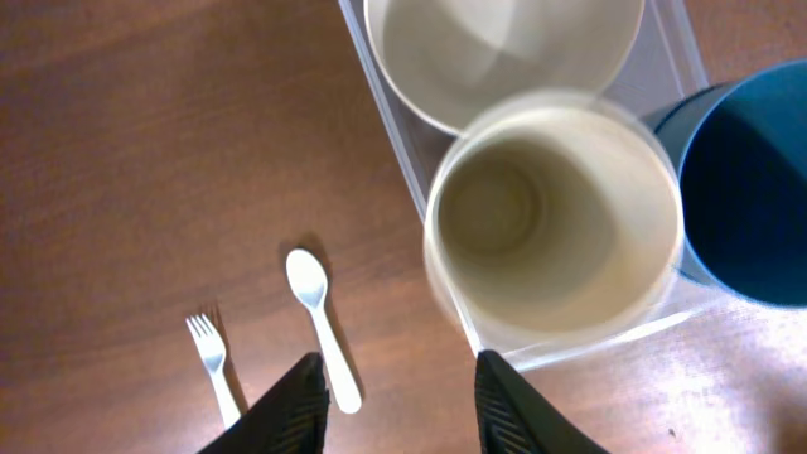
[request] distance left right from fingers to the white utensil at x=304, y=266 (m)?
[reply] 0.089 m to the left.
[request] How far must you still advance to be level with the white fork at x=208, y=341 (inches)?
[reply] 8.9 in.
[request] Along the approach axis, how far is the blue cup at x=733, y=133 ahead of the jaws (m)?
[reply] 0.136 m.
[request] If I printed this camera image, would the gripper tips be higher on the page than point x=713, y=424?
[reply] Yes.
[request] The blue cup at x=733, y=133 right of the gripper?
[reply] Yes.
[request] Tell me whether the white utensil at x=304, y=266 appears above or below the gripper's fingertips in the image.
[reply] Above.
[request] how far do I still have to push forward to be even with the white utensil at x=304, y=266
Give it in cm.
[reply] 24.2 cm.
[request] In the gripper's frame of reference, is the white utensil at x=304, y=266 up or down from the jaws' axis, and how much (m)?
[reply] 0.120 m down.
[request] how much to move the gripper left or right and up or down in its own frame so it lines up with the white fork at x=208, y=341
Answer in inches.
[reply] 7.3 in to the left; 7.6 in down.
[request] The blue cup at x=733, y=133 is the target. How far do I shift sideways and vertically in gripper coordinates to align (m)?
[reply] 0.168 m to the right; 0.025 m up.
